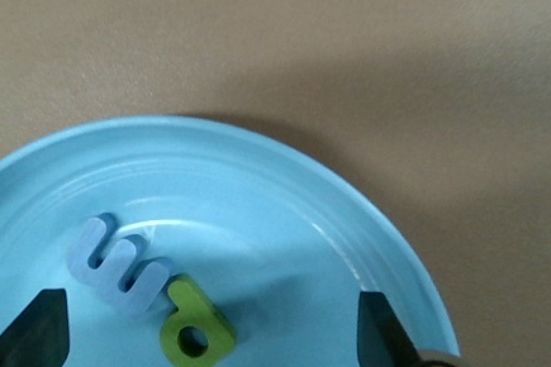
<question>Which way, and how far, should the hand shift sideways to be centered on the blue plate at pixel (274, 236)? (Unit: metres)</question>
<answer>The sideways correction needed to align the end effector with the blue plate at pixel (274, 236) is 0.021 m right.</answer>
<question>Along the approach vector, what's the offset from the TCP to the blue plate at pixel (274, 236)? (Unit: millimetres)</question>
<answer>Looking down the gripper's axis, the fingertips are behind the blue plate at pixel (274, 236) by 17 mm.</answer>
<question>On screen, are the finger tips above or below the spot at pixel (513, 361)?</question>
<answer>In the image, the finger tips are above the spot at pixel (513, 361).</answer>
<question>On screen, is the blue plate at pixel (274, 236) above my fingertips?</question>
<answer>Yes.</answer>
